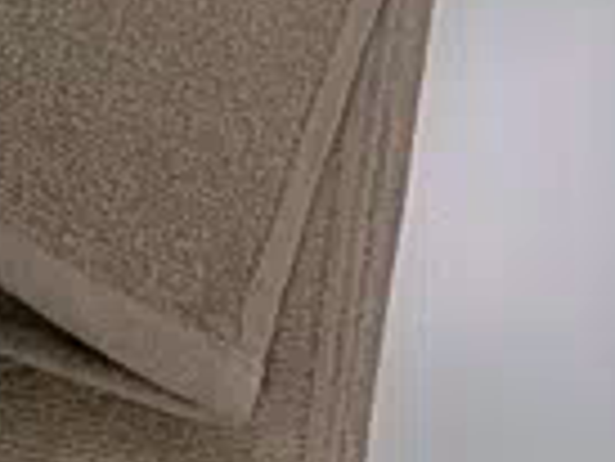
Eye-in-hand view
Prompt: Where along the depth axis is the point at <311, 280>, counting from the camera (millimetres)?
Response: Maybe 243 mm.

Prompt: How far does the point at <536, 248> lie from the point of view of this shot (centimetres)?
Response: Looks like 30.2 cm.

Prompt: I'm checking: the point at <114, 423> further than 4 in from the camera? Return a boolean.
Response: true

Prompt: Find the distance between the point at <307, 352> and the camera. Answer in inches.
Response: Estimated at 9.3 in.

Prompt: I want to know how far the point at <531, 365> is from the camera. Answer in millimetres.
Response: Close to 287 mm.

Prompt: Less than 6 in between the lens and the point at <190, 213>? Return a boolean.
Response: false

